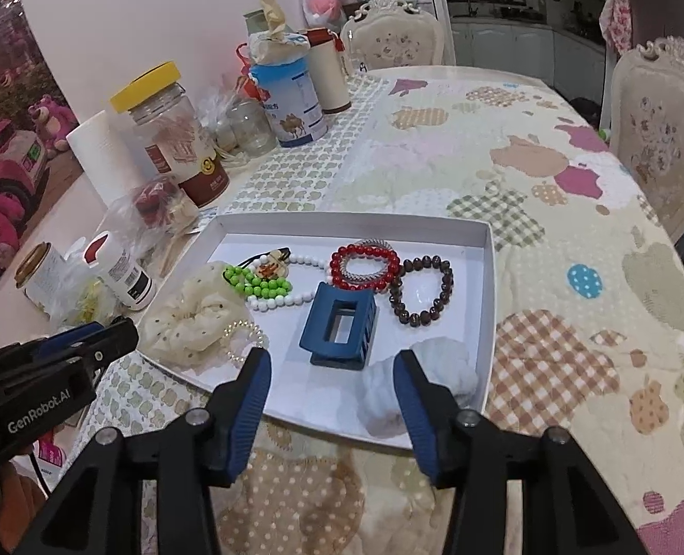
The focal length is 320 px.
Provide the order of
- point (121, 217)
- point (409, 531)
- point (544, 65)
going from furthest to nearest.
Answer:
point (544, 65) > point (121, 217) > point (409, 531)

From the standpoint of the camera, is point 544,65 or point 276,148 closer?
point 276,148

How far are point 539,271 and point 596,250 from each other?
0.085 m

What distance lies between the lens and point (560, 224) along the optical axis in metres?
0.293

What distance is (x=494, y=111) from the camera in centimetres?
49.3

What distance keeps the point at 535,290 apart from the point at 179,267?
389mm

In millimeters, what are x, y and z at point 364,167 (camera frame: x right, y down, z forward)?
(34, -162, 444)

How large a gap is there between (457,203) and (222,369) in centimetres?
31.2

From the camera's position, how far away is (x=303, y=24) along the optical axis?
1.064 metres

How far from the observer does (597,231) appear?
0.892 ft

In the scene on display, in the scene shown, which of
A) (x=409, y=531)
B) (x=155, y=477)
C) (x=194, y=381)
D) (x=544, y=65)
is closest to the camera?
(x=155, y=477)

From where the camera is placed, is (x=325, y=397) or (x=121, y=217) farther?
(x=121, y=217)

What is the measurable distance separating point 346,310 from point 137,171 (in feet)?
1.414

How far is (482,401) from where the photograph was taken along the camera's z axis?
17.8cm

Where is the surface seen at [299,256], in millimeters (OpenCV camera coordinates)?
(-45, -23, 336)

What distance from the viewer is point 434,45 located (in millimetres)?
1129

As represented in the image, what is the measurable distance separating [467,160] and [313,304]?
0.311m

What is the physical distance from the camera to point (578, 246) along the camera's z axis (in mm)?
267

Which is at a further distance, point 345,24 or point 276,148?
point 345,24

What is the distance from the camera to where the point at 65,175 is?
34.5 cm

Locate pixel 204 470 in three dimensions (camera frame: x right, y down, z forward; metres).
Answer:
(-0.034, 0.049, 0.064)

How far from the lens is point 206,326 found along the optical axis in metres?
0.272

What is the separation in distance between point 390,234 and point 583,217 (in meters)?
0.240
